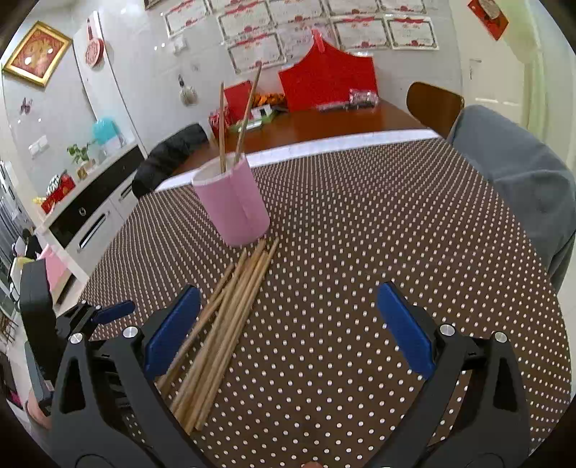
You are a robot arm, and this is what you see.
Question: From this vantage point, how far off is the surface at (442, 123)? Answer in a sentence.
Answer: From the lens, the surface at (442, 123) is about 603 mm away.

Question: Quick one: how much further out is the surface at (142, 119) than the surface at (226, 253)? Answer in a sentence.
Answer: The depth of the surface at (142, 119) exceeds that of the surface at (226, 253) by 821 mm.

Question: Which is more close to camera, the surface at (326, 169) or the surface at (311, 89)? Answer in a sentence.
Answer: Of the surface at (326, 169) and the surface at (311, 89), the camera is closer to the surface at (326, 169).

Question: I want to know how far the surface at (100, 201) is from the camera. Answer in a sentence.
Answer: The camera sees the surface at (100, 201) at a depth of 928 mm.

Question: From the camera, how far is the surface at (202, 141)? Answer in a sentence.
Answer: Along the camera's viewing axis, the surface at (202, 141) is 943 mm out.

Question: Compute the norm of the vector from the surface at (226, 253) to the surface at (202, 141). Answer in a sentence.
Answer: The real-world distance between the surface at (226, 253) and the surface at (202, 141) is approximately 827 mm.

